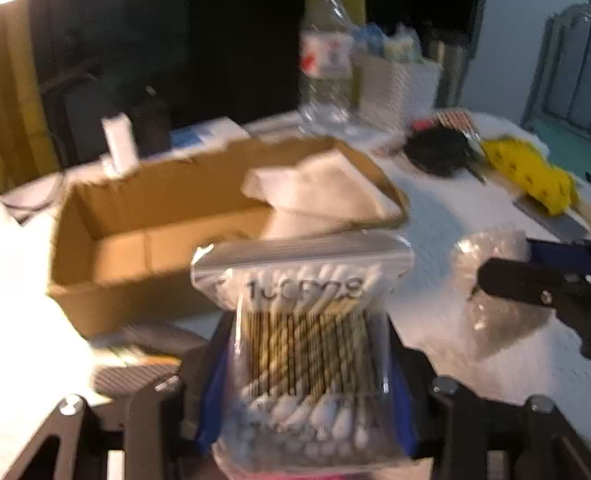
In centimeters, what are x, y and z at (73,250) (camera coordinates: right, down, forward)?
(-17.7, 0.9, 22.6)

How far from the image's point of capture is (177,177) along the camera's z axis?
0.28 meters

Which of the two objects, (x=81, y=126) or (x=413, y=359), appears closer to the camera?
(x=413, y=359)

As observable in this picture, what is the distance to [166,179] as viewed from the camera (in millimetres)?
278

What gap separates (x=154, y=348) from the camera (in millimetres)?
181

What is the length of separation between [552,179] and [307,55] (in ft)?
1.13

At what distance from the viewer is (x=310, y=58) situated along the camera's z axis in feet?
1.17

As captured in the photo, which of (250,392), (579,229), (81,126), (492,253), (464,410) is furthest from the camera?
(81,126)

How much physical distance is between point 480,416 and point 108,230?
1.022 ft

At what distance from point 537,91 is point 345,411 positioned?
2231 mm

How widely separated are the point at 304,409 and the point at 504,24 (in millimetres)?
2215

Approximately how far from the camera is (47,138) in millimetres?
445

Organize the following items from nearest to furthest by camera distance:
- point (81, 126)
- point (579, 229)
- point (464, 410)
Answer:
point (464, 410)
point (579, 229)
point (81, 126)

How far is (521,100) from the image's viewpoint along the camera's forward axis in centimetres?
161.4

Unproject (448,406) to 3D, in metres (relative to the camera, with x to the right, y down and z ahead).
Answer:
(0.037, 0.040, 0.068)

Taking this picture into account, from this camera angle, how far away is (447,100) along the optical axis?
0.52 m

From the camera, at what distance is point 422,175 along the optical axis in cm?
39.5

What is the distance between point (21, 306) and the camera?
22.2 centimetres

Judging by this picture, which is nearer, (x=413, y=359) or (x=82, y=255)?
(x=413, y=359)

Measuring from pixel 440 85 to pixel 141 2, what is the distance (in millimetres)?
665

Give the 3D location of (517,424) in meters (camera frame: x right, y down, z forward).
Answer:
(0.055, 0.046, 0.061)

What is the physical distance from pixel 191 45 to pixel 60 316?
74.6 cm

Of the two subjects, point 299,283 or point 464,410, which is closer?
point 464,410
